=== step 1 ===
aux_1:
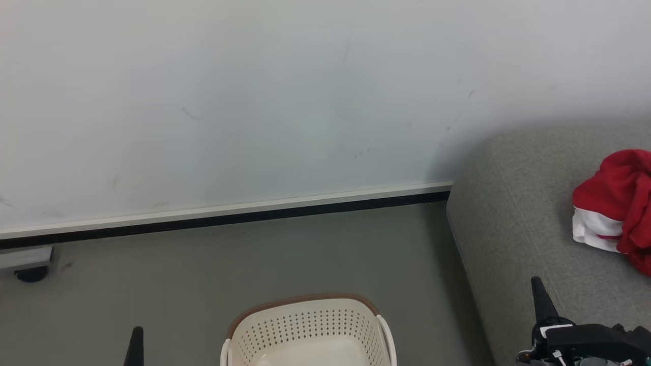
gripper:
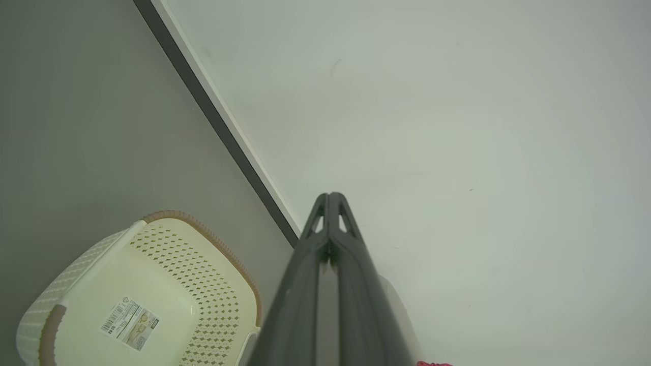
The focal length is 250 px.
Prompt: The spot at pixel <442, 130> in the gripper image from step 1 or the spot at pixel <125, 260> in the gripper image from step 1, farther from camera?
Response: The spot at pixel <442, 130> in the gripper image from step 1 sits farther back.

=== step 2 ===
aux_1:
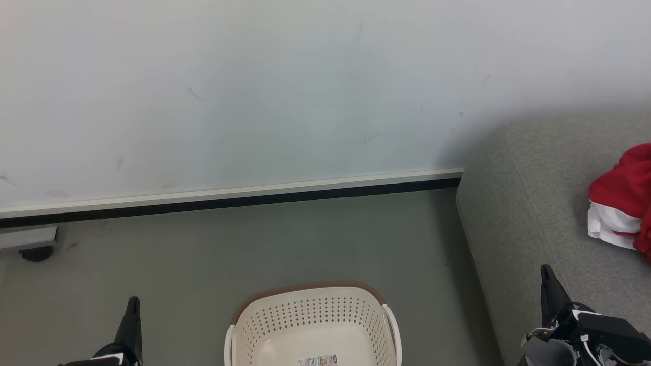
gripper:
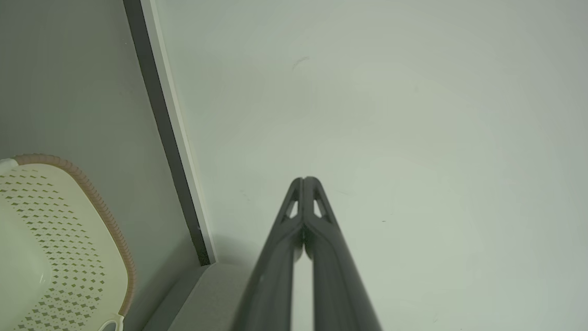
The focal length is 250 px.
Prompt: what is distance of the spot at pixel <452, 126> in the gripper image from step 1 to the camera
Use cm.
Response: Approximately 52.8 centimetres.

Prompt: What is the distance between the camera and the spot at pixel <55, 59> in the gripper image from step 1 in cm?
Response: 35.2 centimetres or so.

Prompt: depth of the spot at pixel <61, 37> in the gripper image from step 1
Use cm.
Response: The depth is 35.6 centimetres.

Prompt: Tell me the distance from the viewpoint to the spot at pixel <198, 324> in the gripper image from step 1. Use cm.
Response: Somewhere near 44.7 centimetres.

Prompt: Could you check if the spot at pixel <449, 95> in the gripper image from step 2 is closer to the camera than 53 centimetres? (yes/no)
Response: Yes.

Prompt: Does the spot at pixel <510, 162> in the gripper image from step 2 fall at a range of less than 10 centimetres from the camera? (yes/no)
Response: No.

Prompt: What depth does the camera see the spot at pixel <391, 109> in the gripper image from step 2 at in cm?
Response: It's 32.6 centimetres away.

